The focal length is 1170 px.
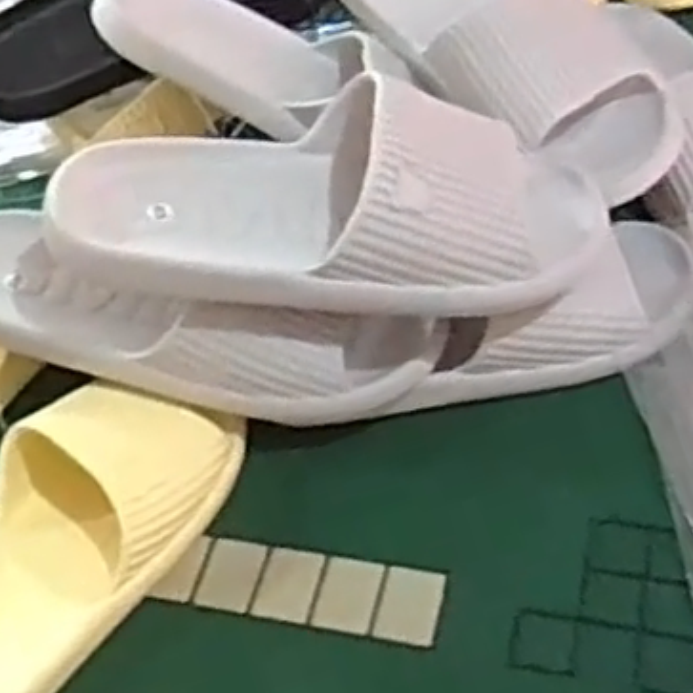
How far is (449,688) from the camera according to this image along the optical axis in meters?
0.54

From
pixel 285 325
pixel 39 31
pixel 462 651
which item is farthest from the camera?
pixel 39 31

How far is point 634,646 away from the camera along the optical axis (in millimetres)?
538

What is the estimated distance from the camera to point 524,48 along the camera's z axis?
66.1 centimetres

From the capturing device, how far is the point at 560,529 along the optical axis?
0.58 metres

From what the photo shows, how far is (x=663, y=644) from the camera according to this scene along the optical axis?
0.54 meters

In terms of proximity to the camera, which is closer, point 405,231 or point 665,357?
point 405,231

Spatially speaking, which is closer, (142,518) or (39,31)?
(142,518)

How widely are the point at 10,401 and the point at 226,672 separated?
0.21 meters

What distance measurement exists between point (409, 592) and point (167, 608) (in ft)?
0.40

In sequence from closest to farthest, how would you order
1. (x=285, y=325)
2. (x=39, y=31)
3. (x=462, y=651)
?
(x=462, y=651), (x=285, y=325), (x=39, y=31)

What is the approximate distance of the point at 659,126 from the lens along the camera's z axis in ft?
2.14

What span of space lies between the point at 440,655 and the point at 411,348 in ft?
0.52

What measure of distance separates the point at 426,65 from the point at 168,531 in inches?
12.55

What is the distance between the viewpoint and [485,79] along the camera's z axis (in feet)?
2.15

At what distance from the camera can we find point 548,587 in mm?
563

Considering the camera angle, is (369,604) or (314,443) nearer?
(369,604)

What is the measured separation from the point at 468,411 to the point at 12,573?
248mm

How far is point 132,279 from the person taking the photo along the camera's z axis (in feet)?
1.86

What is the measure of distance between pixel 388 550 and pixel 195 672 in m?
0.11

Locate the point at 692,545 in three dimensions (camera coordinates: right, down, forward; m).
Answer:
(0.164, 0.094, 0.557)

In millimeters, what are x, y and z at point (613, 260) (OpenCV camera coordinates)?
(144, -47, 629)

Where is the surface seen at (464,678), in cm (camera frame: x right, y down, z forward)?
(5.5, 15.3, 54.4)
